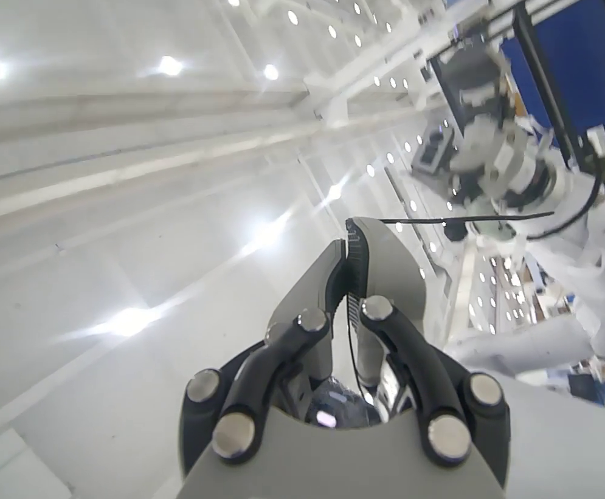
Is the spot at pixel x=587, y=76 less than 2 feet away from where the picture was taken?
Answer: no
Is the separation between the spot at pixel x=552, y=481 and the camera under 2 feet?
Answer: yes
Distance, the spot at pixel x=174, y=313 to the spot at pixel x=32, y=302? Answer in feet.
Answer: 4.5 feet
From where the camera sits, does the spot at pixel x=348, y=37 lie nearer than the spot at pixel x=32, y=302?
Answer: no
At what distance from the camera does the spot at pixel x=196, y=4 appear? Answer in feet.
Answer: 11.8 feet
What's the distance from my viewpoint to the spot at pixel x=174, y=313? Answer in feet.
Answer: 12.4 feet
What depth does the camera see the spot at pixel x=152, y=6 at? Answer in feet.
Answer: 10.7 feet
